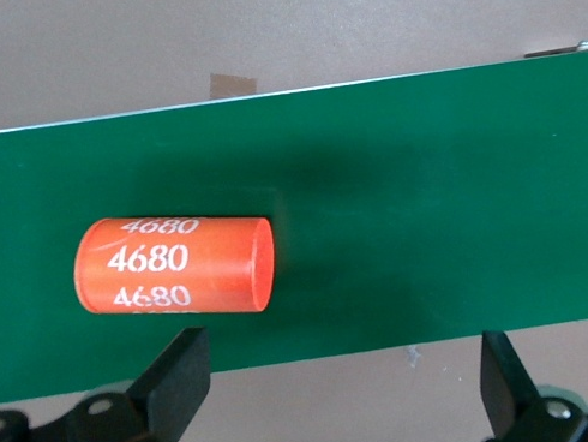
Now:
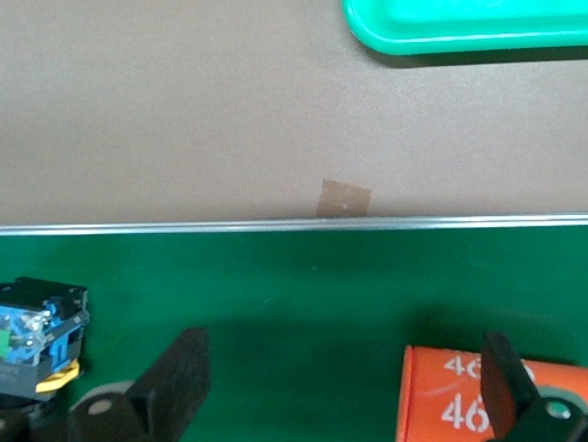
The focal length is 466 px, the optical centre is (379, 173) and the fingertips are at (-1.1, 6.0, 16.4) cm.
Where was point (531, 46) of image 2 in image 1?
out of view
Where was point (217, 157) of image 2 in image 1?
[106, 64]
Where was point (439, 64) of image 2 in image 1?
out of view
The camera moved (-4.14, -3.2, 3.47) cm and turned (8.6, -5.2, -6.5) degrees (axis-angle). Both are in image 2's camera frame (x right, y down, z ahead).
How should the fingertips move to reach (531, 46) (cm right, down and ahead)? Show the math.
Match in image 1: out of view, so can't triangulate
Estimated depth: about 24.0 cm
Right of the camera = (x - centre x) * depth / focal length = (531 - 379) * 24.0 / 466 = 7.8 cm
Down from the camera = (y - centre y) * depth / focal length = (46 - 173) * 24.0 / 466 = -6.5 cm
From the fingertips = (right, down, depth) - fingertips = (7.8, -6.5, 24.0) - (-1.1, 6.0, 16.4) = (8.9, -12.5, 7.6) cm
Is that point where the fingertips would close? no
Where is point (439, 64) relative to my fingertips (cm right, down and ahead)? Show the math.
Match in image 1: out of view, so can't triangulate
Estimated depth: about 26.7 cm
Right of the camera = (x - centre x) * depth / focal length = (439 - 379) * 26.7 / 466 = 3.4 cm
Down from the camera = (y - centre y) * depth / focal length = (64 - 173) * 26.7 / 466 = -6.2 cm
From the fingertips = (right, down, depth) - fingertips = (3.4, -6.2, 26.7) - (-1.1, 6.0, 16.4) = (4.5, -12.2, 10.3) cm
Is that point where the fingertips would close? no
